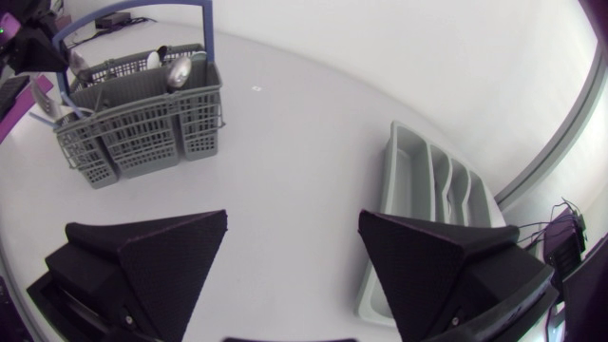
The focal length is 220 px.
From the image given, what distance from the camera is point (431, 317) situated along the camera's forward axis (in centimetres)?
4.2

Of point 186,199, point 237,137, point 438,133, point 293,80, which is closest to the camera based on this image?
point 186,199

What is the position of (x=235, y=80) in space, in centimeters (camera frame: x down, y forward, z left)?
(-17.9, 44.8, 13.5)

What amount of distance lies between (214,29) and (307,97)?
1.644 feet

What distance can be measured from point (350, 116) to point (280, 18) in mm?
392

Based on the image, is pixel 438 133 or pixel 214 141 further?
pixel 438 133

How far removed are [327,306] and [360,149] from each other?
283mm

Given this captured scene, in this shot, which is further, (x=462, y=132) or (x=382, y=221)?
(x=462, y=132)

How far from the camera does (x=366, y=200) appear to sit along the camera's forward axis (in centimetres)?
32.0

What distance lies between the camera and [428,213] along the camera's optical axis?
274 millimetres

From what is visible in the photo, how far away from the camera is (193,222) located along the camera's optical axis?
0.225 ft

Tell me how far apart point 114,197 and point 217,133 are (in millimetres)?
175

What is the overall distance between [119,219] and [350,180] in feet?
1.128

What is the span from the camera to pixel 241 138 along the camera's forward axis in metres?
0.341

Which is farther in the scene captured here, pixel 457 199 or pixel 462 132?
pixel 462 132

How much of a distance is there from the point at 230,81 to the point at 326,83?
24.9 centimetres

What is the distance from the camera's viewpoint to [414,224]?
6.4 cm

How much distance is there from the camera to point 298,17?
54.8 cm

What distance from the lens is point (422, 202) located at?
30.5 centimetres

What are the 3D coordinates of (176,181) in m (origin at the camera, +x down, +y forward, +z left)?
(0.029, 0.259, 0.160)

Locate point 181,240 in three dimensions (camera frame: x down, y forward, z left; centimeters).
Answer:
(2.6, 6.0, 3.7)

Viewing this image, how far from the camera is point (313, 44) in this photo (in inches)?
23.40

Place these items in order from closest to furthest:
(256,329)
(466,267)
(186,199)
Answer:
(466,267)
(256,329)
(186,199)
